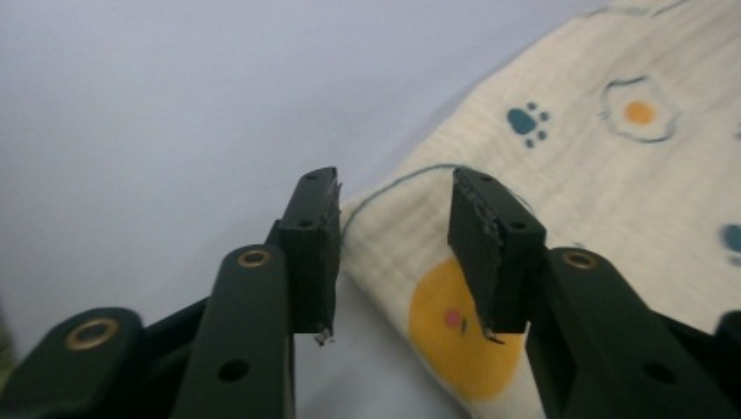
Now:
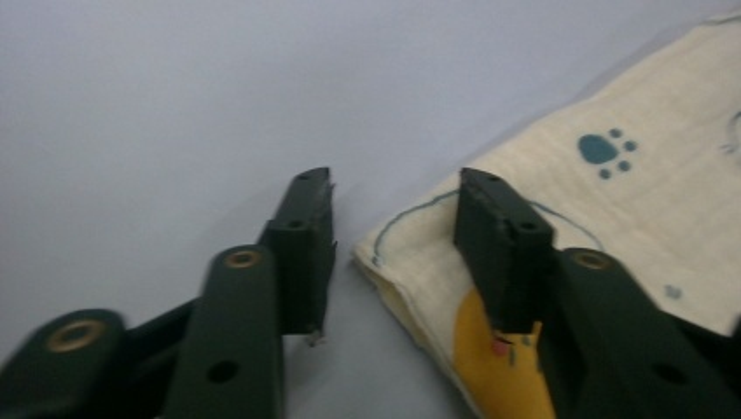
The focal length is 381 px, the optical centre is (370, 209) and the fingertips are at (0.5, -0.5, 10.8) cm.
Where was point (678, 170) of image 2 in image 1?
[578, 136]
